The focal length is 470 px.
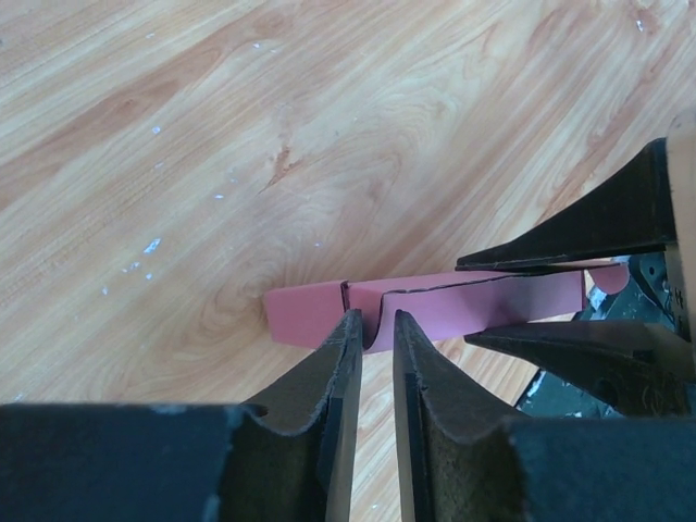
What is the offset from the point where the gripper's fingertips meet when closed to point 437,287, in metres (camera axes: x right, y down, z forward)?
(0.024, -0.009, 0.022)

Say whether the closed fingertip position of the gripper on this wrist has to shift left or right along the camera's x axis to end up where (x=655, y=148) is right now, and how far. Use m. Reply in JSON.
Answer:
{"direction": "right", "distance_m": 0.057}

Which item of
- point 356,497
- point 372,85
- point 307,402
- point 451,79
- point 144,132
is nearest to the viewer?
point 307,402

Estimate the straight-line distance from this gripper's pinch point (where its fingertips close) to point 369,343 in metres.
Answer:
0.012

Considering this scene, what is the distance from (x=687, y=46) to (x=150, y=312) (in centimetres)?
50.0

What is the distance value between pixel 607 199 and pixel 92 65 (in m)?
0.215

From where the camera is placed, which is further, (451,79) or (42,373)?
(451,79)

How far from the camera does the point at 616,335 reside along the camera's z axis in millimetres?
146

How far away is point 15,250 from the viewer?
0.644ft

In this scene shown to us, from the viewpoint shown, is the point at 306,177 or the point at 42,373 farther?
the point at 306,177

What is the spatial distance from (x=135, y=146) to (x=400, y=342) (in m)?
0.164

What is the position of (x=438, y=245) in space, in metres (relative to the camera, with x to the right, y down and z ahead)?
(0.055, -0.009, 0.279)

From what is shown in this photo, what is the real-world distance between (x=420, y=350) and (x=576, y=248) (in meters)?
0.069

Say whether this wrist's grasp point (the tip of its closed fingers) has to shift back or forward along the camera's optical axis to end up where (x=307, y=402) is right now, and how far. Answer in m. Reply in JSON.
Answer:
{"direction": "back", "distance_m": 0.070}

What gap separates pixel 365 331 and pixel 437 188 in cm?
15.0

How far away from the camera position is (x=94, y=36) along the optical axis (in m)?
0.215

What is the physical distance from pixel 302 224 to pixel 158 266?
72 millimetres

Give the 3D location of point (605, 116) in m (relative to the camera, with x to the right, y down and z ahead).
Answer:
(0.201, -0.113, 0.353)

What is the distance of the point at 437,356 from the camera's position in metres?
0.105

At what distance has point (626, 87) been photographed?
0.368 m

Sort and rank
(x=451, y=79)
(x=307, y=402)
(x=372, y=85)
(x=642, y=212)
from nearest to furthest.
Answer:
1. (x=307, y=402)
2. (x=642, y=212)
3. (x=372, y=85)
4. (x=451, y=79)

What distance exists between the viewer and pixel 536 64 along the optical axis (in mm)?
328

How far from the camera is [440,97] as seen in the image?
290 millimetres

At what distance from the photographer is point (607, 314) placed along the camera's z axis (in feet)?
1.079

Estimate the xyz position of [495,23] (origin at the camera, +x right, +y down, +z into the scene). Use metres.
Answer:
(0.101, -0.163, 0.315)

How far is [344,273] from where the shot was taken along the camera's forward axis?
25.3cm

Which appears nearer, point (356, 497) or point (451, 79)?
point (356, 497)
